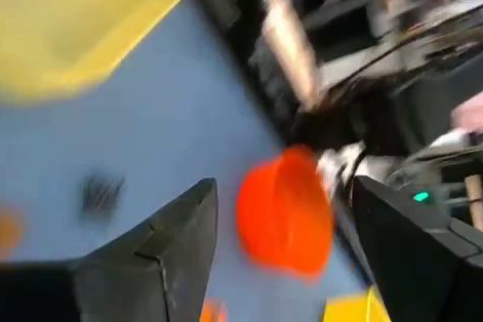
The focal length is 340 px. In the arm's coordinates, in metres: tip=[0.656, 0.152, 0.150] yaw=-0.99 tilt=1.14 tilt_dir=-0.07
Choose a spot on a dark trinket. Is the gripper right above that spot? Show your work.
Dark trinket: at (103, 192)
Spot straight below the gripper: (66, 234)
Error right in the image ≈ 0.012 m
Error up in the image ≈ 0.026 m
Image right, in the arm's axes = (cos(yaw), sin(yaw)) = (cos(-0.99), sin(-0.99)) = (0.549, -0.836)
Image up, in the arm's axes = (-sin(yaw), cos(yaw)) = (0.836, 0.549)
Move = error right * image right + error up * image up = 0.012 * (0.549, -0.836) + 0.026 * (0.836, 0.549) = (0.028, 0.004) m
Goal = tip + move = (0.656, 0.152) + (0.028, 0.004) = (0.684, 0.156) m
Length of the move = sqrt(0.028^2 + 0.004^2) = 0.028 m
Lined up (within 0.02 m)? 0.028 >= 0.02, so no
